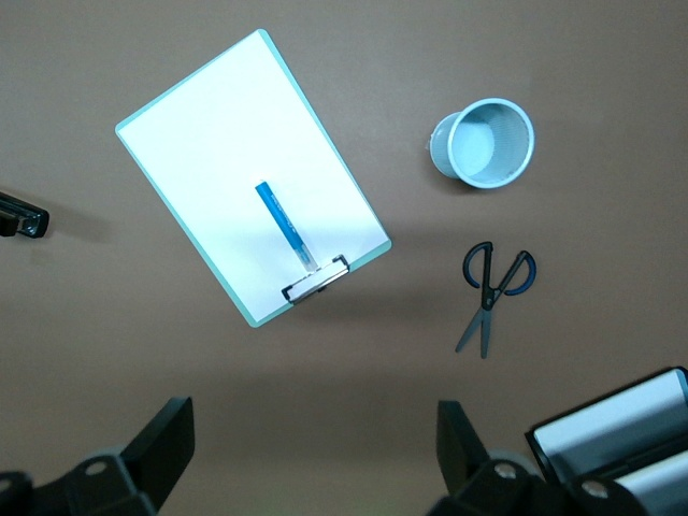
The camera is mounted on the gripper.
For someone looking through this camera's viewfinder, is the light-blue cup on their left or right?
Answer: right
Would cropping away the right half of this picture keep the light-blue cup in view?
Answer: no
